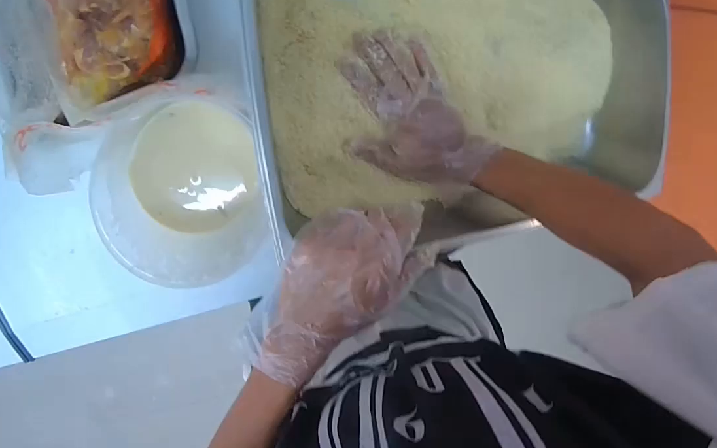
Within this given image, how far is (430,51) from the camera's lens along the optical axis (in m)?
0.431

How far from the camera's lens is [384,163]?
431 mm

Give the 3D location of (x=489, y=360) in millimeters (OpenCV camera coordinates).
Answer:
(109, 113, 308)

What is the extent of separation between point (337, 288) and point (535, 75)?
1.196 feet

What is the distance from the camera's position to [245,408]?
322 mm

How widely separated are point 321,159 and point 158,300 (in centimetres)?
27.5

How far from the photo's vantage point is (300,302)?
32.4 cm

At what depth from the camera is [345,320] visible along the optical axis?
0.329 meters

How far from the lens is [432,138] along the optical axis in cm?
42.4

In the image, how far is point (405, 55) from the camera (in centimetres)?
41.9

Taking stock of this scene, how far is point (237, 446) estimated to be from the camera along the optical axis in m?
0.312

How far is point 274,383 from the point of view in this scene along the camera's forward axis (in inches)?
12.64

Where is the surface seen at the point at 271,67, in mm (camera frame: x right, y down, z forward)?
(-90, -161, 382)

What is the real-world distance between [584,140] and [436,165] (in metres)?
0.296

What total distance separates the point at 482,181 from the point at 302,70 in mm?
219

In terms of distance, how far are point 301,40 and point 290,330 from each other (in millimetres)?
289

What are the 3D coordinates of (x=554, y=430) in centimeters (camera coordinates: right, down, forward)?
(10.8, 11.4, 18.2)
